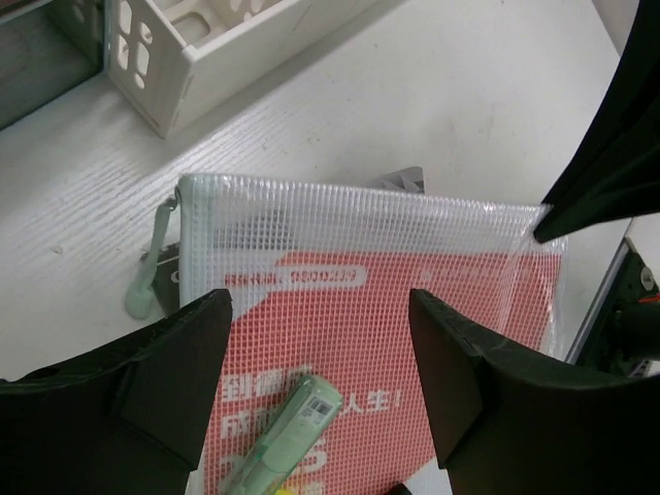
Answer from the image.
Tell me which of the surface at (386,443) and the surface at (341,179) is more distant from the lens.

Checking the surface at (386,443) against the surface at (341,179), the farther from the camera turns out to be the surface at (341,179).

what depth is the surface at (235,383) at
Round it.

Measured from the camera, the surface at (235,383) is 19 cm away.

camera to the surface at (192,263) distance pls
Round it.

Along the camera's viewing axis, the surface at (192,263) is 17 cm out.

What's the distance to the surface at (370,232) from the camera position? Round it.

The surface at (370,232) appears at a camera distance of 19 cm.

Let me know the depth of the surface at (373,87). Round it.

The distance between the lens and the surface at (373,87) is 32 cm.

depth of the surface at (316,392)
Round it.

The distance from the camera to the surface at (316,392) comes out to 20 cm.

